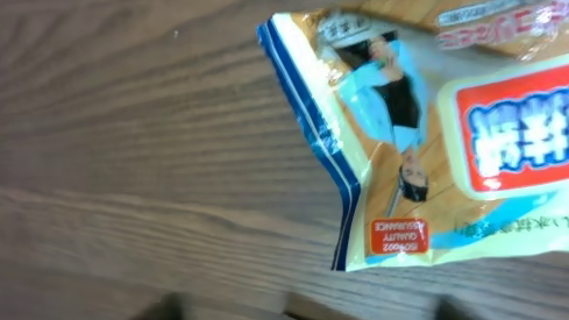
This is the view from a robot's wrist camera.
Given 0.1 m, is the surface at (241, 215) nearer the camera than that? -> no
What is the distance between the surface at (59, 113) and the surface at (89, 123), measured point to point in m? -> I'd say 0.025 m.
I want the one farther from the camera, the surface at (229, 222) or the surface at (294, 144). -> The farther one is the surface at (229, 222).
I'd like the distance from the camera to the surface at (59, 113). [m] -> 0.266 m from the camera.
Depth reading at the surface at (71, 147) in m? -> I'd estimate 0.272 m.
What is the distance between the surface at (294, 144) and the surface at (229, 222), measured point to point in m? -> Somewhere around 0.070 m.
What is the distance between the camera and the surface at (89, 123) in m? -> I'd estimate 0.259 m.
